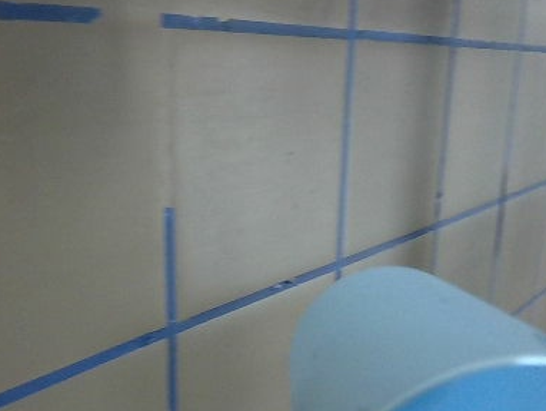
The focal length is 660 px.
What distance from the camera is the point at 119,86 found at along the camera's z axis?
0.449 meters

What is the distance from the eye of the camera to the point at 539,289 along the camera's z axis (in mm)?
1361

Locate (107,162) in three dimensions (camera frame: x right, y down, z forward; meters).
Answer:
(-0.114, -0.030, 0.453)

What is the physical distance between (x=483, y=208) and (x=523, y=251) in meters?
0.245

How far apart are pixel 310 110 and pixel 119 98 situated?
226mm

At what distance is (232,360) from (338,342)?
0.468 m

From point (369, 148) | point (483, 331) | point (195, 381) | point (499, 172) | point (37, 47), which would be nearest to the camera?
point (483, 331)

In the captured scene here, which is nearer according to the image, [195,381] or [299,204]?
[195,381]

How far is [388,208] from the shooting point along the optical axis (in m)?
0.784

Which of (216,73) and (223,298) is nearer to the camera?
(216,73)

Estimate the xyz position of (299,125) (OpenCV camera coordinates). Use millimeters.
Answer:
(24, -74, 618)

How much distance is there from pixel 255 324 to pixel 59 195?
0.260 m

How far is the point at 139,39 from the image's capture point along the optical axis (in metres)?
0.455

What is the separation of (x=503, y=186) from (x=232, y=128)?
66.7 centimetres

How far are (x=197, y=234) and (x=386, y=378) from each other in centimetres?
41.9

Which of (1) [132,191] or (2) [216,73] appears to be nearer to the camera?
(1) [132,191]

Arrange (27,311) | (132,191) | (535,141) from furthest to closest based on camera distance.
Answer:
1. (535,141)
2. (132,191)
3. (27,311)

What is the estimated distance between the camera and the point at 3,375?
0.419 meters

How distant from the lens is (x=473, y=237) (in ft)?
3.339

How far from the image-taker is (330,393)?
13.9 cm

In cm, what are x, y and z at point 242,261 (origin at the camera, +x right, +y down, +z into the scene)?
(-2.8, 5.0, 59.0)

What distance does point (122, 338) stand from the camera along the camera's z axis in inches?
19.42

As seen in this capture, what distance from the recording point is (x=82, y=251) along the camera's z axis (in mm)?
450
